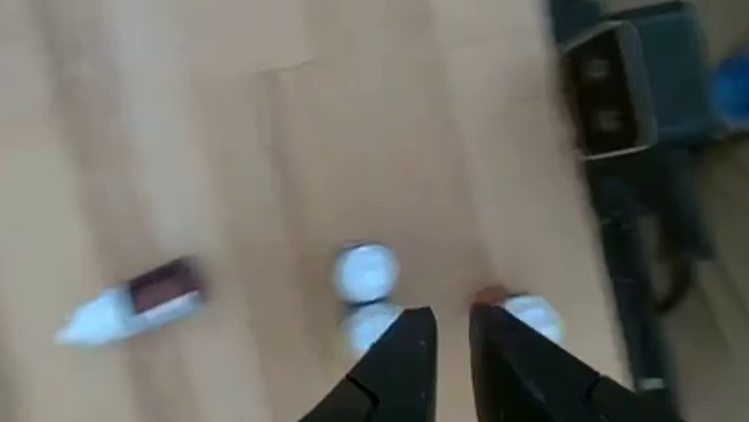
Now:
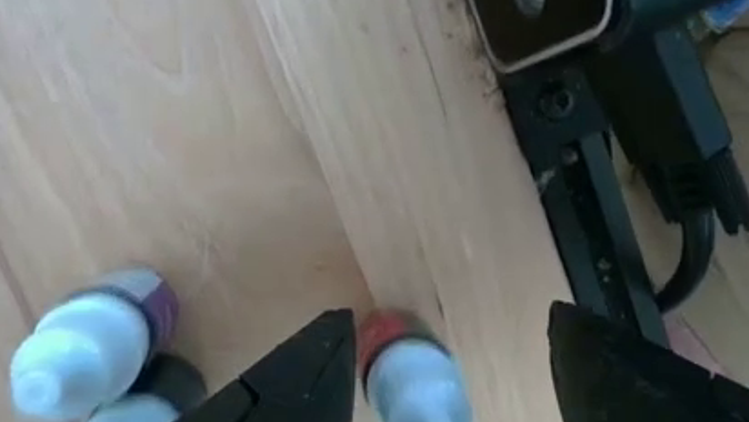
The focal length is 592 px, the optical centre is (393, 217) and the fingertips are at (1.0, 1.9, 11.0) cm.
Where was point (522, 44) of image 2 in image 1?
[601, 146]
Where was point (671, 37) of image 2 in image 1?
[680, 153]
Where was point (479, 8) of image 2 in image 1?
[581, 121]
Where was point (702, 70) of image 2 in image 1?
[691, 174]
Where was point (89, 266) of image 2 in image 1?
[340, 236]
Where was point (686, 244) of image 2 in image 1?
[676, 269]
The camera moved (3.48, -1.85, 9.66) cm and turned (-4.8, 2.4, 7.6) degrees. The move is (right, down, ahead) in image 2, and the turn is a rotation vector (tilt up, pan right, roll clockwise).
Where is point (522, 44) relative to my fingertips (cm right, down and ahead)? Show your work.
Same point in image 1: (601, 146)
Lens distortion: small
Without the rotation = (601, 146) rotated by (4.8, -2.4, -7.6) degrees = (562, 71)
Parallax in x = 562 - 522 = 40 px
Pixels from centre = 562 - 393 = 169 px
Depth = (focal length × move right - pixels from centre × move ahead) / parallax = (592 × 3.48 - 169 × 9.66) / 40 = (2060.16 - 1632.54) / 40 = 427.62 / 40 = 10.7 cm
Right of the camera = (x - centre x) × depth / focal length = (522 - 393) × 10.7 / 592 = 2.3 cm
Down from the camera = (y - centre y) × depth / focal length = (44 - 217) × 10.7 / 592 = -3.1 cm
From the fingertips = (right, down, depth) - fingertips = (2.3, -3.1, 10.7) - (1.0, 1.9, 11.0) = (1.3, -5.0, -0.3) cm
Between the fingers? no
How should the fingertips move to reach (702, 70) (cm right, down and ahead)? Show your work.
Same point in image 1: (691, 174)
Lens distortion: small
Without the rotation = (691, 174) rotated by (4.8, -2.4, -7.6) degrees = (653, 88)
Parallax in x = 653 - 702 = -49 px
Pixels from centre = 653 - 393 = 260 px
Depth = (focal length × move right - pixels from centre × move ahead) / parallax = (592 × 3.48 - 260 × 9.66) / (-49) = (2060.16 - 2511.6) / (-49) = -451.44 / (-49) = 9.2 cm
Right of the camera = (x - centre x) × depth / focal length = (702 - 393) × 9.2 / 592 = 4.8 cm
Down from the camera = (y - centre y) × depth / focal length = (70 - 217) × 9.2 / 592 = -2.3 cm
From the fingertips = (right, down, depth) - fingertips = (4.8, -2.3, 9.2) - (1.0, 1.9, 11.0) = (3.8, -4.2, -1.8) cm
Between the fingers? no
